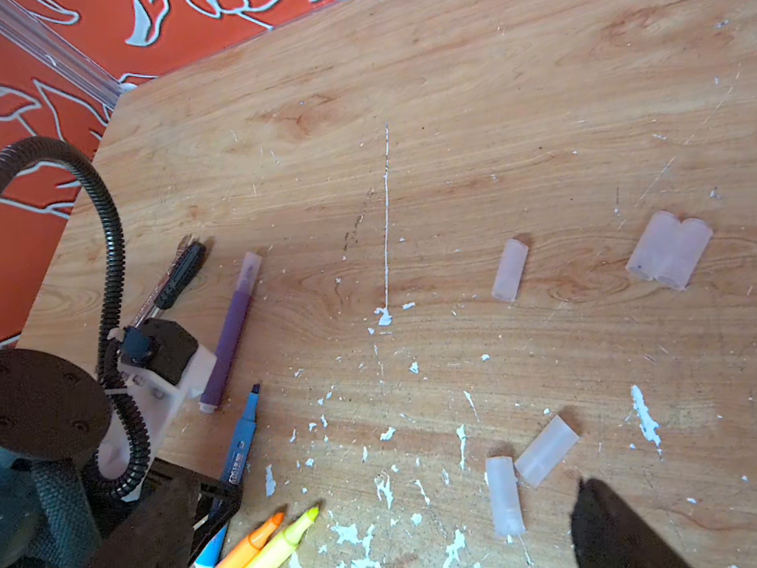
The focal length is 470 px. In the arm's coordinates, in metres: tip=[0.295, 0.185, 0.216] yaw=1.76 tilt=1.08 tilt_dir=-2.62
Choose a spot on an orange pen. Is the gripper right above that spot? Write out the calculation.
Orange pen: pixel (251, 544)
Going straight down, the gripper lands at: (574, 516)
Offset right in the image ≈ -0.212 m
Offset up in the image ≈ -0.013 m
Image right, in the arm's axes = (cos(yaw), sin(yaw)) = (cos(1.76), sin(1.76)) = (-0.188, 0.982)
Image up, in the arm's axes = (-sin(yaw), cos(yaw)) = (-0.982, -0.188)
Move = offset right * image right + offset up * image up = -0.212 * (-0.188, 0.982) + (-0.013) * (-0.982, -0.188) = (0.053, -0.206) m
Target = tip + move = (0.295, 0.185) + (0.053, -0.206) = (0.348, -0.021) m
Length of the move = sqrt(0.053^2 + (-0.206)^2) = 0.213 m
Lined up (within 0.02 m)? 0.213 >= 0.02, so no
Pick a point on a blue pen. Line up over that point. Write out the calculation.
Blue pen: pixel (242, 438)
Going straight down, the gripper lands at: (574, 516)
Offset right in the image ≈ -0.234 m
Offset up in the image ≈ 0.053 m
Image right, in the arm's axes = (cos(yaw), sin(yaw)) = (cos(1.76), sin(1.76)) = (-0.188, 0.982)
Image up, in the arm's axes = (-sin(yaw), cos(yaw)) = (-0.982, -0.188)
Move = offset right * image right + offset up * image up = -0.234 * (-0.188, 0.982) + 0.053 * (-0.982, -0.188) = (-0.008, -0.240) m
Target = tip + move = (0.295, 0.185) + (-0.008, -0.240) = (0.287, -0.055) m
Length of the move = sqrt((-0.008)^2 + (-0.240)^2) = 0.240 m
Lined up before moving (within 0.02 m)? 0.240 >= 0.02, so no
